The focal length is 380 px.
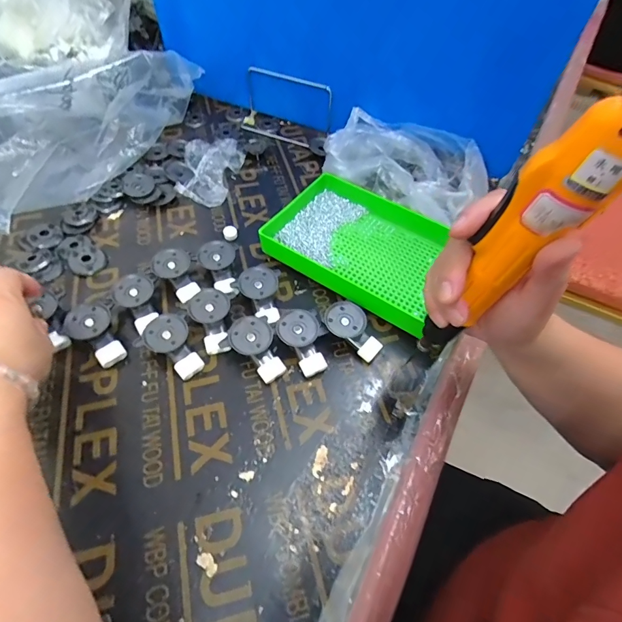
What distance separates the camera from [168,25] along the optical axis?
634 millimetres

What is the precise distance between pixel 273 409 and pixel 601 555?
0.841 ft

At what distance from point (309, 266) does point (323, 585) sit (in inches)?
11.72

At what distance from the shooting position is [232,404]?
0.375 meters

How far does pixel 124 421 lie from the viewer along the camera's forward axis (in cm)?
36.2

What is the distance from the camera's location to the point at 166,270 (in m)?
0.436

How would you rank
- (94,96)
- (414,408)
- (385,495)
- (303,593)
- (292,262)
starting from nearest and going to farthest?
(303,593), (385,495), (414,408), (292,262), (94,96)

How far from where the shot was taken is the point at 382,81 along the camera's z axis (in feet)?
1.798

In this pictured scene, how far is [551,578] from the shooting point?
0.737 feet

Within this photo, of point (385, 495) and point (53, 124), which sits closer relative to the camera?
point (385, 495)

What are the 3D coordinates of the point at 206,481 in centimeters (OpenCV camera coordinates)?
(-9.1, 14.8, 33.4)

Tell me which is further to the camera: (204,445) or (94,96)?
(94,96)

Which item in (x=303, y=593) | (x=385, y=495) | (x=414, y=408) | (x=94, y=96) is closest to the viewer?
(x=303, y=593)

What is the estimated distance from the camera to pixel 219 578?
29.5 cm

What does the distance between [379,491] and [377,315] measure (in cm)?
18.0

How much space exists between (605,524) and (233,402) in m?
0.293

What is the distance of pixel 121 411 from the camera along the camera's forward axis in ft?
1.204

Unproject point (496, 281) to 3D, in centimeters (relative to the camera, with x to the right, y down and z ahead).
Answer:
(11.9, -1.9, 24.7)

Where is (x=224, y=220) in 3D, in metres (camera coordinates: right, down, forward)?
(-0.118, -0.123, 0.522)

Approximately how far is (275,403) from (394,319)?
0.154 metres

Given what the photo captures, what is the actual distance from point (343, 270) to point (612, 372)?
0.904ft

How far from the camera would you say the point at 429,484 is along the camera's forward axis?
0.332 m
